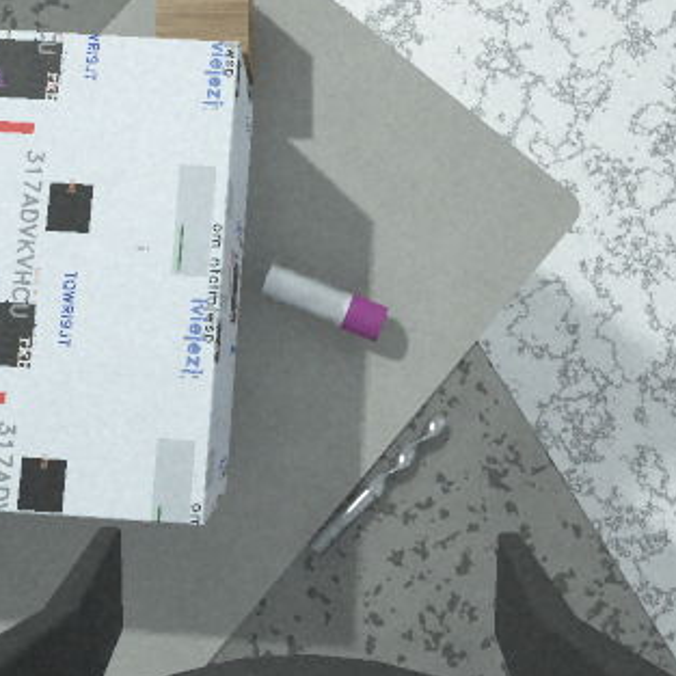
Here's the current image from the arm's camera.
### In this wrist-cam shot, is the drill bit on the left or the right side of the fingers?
right

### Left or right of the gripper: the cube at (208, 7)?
left

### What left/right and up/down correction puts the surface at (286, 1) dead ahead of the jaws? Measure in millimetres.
left by 15 mm, then up by 175 mm

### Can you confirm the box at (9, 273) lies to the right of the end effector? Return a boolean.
false

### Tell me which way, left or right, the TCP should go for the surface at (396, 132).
right

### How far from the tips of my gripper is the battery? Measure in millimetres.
294 mm

